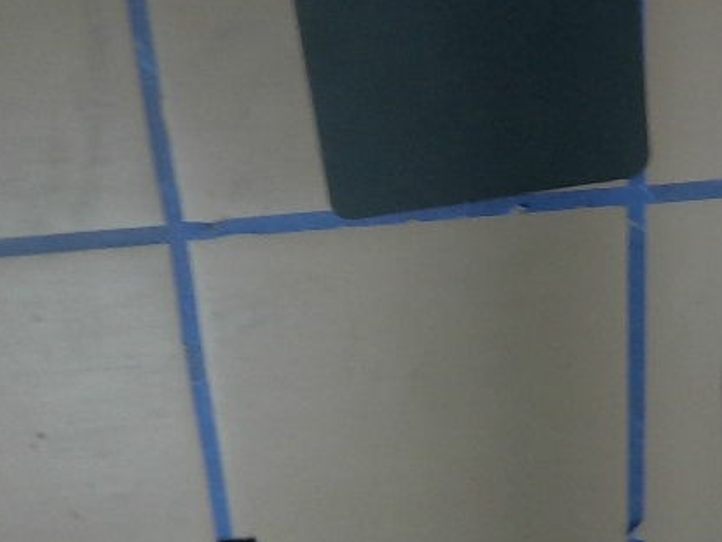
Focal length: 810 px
- the black mat at (454, 14) depth estimate: 0.385 m
